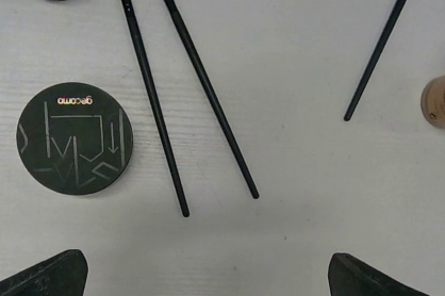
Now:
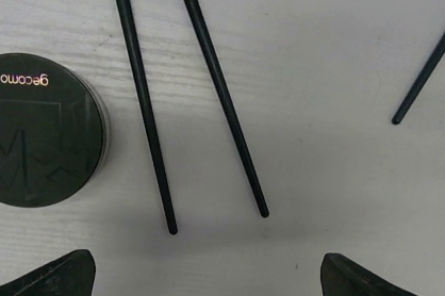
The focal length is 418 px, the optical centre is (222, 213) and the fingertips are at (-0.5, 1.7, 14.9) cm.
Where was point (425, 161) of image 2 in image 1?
[373, 147]
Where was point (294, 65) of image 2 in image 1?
[266, 82]
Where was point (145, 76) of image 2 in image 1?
[158, 97]
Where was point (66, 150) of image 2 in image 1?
[106, 150]
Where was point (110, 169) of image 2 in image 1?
[135, 169]
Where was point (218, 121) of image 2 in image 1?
[213, 128]
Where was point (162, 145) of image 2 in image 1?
[173, 148]
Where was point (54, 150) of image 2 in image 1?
[97, 151]
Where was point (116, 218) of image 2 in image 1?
[141, 206]
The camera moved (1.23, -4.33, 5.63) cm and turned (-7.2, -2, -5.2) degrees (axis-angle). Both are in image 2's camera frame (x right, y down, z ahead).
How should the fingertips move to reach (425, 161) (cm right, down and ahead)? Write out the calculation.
In image 1: (373, 147)
Lens distortion: small
Corrected for the turn = (373, 147) rotated by (7.2, 2, 5.2) degrees = (402, 106)
Disparity in y = 106 - 161 = -55 px
Pixels from centre = 106 - 213 = -107 px
Depth = (focal length * move down - pixels from centre * move ahead) / disparity = (418 * (-4.33) - (-107) * 5.63) / (-55) = (-1809.94 - (-602.41)) / (-55) = -1207.53 / (-55) = 22.0 cm
Right of the camera = (x - centre x) * depth / focal length = (425 - 222) * 22.0 / 418 = 10.7 cm
Down from the camera = (y - centre y) * depth / focal length = (161 - 213) * 22.0 / 418 = -2.7 cm
From the fingertips = (right, down, depth) - fingertips = (10.7, -2.7, 22.0) - (-0.5, 1.7, 14.9) = (11.2, -4.4, 7.1) cm
Is that point where the fingertips would close? no
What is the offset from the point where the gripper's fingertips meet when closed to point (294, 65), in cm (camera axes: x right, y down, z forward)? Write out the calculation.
In image 1: (266, 82)
Lens distortion: small
Corrected for the turn = (266, 82) rotated by (7.2, 2, 5.2) degrees = (298, 26)
Disparity in y = 26 - 65 = -39 px
Pixels from centre = 26 - 213 = -187 px
Depth = (focal length * move down - pixels from centre * move ahead) / disparity = (418 * (-4.33) - (-187) * 5.63) / (-39) = (-1809.94 - (-1052.81)) / (-39) = -757.13 / (-39) = 19.4 cm
Right of the camera = (x - centre x) * depth / focal length = (294 - 222) * 19.4 / 418 = 3.3 cm
Down from the camera = (y - centre y) * depth / focal length = (65 - 213) * 19.4 / 418 = -6.9 cm
From the fingertips = (right, down, depth) - fingertips = (3.3, -6.9, 19.4) - (-0.5, 1.7, 14.9) = (3.8, -8.6, 4.5) cm
Is that point where the fingertips would close? no
